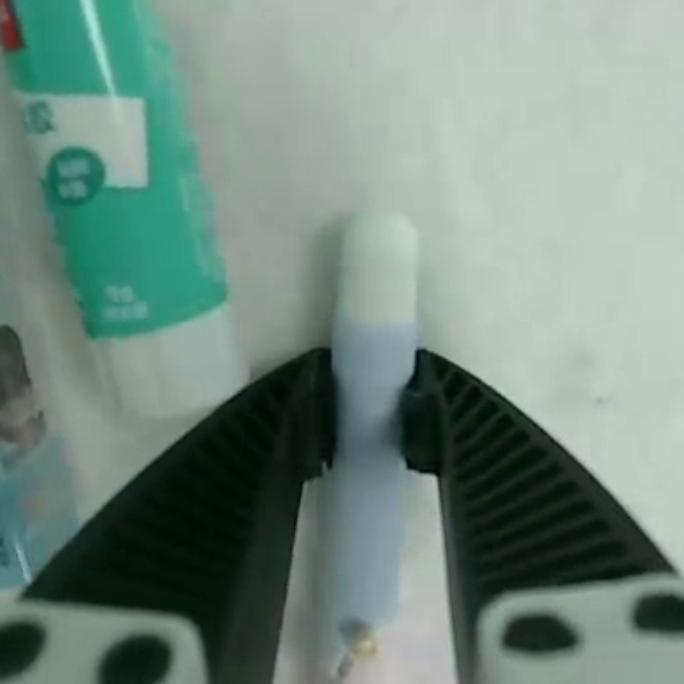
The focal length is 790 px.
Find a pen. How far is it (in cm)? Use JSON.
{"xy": [363, 352], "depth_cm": 13.3}
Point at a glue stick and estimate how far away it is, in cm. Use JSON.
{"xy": [108, 127], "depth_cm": 12.0}
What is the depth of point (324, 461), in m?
0.137
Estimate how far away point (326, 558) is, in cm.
14.9
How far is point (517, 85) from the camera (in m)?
0.145
